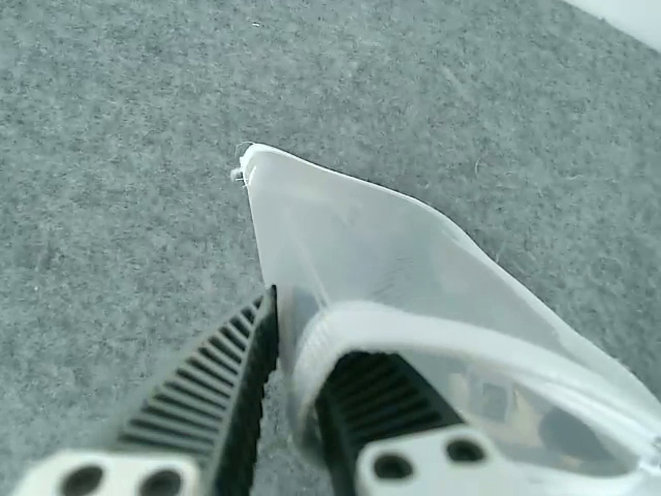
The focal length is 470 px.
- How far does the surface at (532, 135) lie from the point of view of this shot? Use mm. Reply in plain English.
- The z-distance from the camera to the surface at (532, 135) is 379mm.
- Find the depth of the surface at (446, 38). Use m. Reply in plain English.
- Measured from the camera, the surface at (446, 38) is 0.392m away.
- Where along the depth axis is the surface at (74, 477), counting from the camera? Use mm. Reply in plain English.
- Looking through the camera, the surface at (74, 477) is about 70mm away.
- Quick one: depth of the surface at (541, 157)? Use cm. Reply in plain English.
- The camera is separated from the surface at (541, 157) by 37.5cm.
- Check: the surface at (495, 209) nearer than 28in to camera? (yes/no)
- yes
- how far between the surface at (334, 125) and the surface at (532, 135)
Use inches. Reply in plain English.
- Measured point to point, the surface at (334, 125) and the surface at (532, 135) are 6.5in apart.
